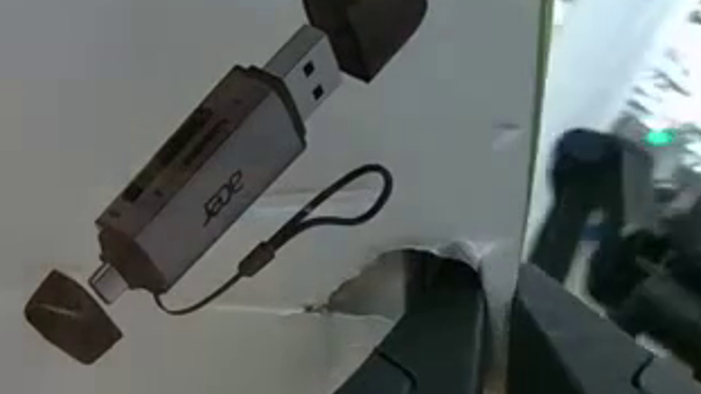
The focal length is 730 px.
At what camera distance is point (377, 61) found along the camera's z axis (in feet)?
0.30

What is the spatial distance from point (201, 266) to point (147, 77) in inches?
1.11

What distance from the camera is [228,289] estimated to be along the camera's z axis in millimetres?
110

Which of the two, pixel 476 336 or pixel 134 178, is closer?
pixel 476 336

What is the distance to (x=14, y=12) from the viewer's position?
97mm

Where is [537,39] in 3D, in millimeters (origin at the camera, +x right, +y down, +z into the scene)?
(23, -20, 88)

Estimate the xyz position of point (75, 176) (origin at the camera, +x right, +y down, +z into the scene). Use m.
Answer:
(-0.038, -0.003, 0.106)

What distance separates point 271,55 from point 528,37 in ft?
0.11

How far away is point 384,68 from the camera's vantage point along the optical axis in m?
0.09

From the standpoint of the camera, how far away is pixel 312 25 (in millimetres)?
92

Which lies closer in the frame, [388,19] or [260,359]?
[388,19]

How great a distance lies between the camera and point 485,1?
0.286 ft

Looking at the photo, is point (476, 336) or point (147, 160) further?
point (147, 160)

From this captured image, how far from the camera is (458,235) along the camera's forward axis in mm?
100

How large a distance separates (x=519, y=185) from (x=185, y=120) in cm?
4.5

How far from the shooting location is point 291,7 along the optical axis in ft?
0.30

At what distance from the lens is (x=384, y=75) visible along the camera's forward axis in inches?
3.65

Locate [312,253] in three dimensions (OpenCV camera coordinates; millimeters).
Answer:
(-5, 8, 105)

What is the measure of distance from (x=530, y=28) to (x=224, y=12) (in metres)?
0.04
